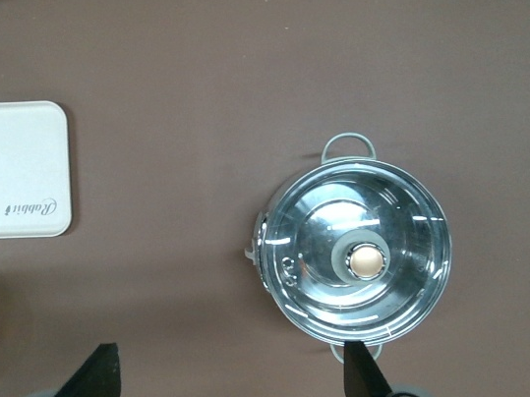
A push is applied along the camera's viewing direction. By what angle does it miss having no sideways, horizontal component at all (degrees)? Approximately 1 deg.
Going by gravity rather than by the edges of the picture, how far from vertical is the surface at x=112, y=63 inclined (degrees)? Approximately 90 deg.
